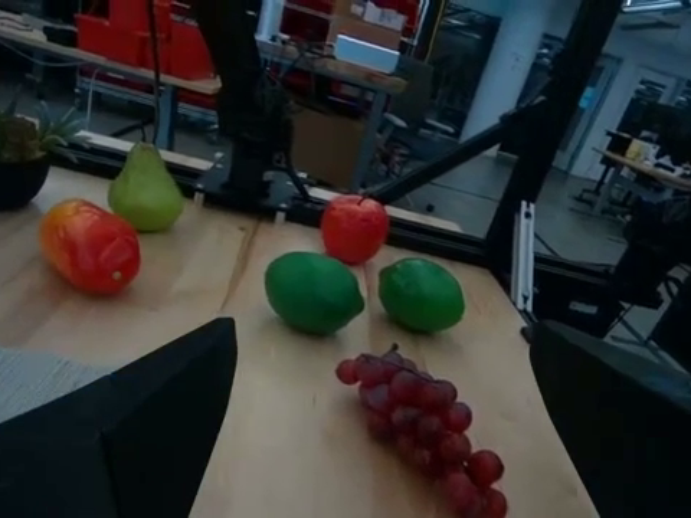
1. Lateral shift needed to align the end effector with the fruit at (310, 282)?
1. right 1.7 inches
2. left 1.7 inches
2
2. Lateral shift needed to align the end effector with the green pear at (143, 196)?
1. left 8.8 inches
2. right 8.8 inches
1
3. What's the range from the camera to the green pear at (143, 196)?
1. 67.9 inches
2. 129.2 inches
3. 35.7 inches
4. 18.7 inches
4
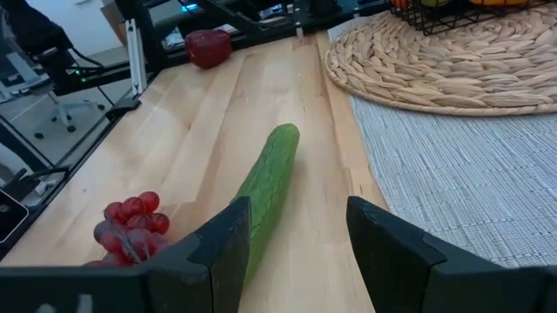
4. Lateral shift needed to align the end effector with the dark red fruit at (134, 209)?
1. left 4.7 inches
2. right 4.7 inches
1
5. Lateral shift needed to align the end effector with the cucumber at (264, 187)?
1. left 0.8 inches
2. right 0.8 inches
1
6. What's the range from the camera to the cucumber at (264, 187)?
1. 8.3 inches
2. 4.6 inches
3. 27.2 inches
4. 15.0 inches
1
